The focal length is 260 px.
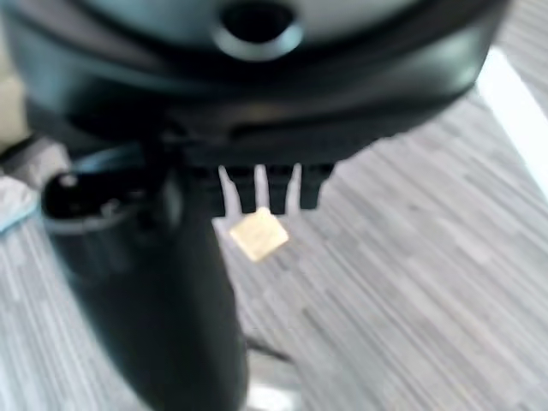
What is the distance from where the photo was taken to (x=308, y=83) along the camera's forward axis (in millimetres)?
52

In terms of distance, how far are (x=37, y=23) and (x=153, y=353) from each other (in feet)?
0.343

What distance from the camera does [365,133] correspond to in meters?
0.062

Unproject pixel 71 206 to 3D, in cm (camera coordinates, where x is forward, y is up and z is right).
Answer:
(9.1, 0.3, -7.1)

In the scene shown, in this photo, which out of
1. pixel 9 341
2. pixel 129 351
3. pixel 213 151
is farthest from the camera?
pixel 9 341

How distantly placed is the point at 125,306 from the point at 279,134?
0.254 feet

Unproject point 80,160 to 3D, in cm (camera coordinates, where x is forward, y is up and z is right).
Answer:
(7.7, 1.6, -5.7)

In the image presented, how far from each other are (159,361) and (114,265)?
0.049 m

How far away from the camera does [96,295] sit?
8.6 centimetres

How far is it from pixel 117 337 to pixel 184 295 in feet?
0.092

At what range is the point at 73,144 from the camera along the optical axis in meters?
0.070

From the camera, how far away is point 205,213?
0.098 m

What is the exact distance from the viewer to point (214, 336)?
114mm

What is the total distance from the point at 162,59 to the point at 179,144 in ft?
0.068

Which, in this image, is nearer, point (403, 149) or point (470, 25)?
point (470, 25)

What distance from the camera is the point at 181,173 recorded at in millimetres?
85

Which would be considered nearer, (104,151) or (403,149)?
(104,151)

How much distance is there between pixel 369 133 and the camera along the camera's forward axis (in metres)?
0.062

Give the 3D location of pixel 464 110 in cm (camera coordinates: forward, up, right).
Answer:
(76.8, 31.0, 56.8)

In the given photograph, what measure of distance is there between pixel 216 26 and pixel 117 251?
0.067 m

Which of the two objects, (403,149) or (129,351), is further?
(403,149)

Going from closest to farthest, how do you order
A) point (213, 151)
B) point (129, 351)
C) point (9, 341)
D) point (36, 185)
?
point (213, 151)
point (129, 351)
point (9, 341)
point (36, 185)

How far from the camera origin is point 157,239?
3.28 inches
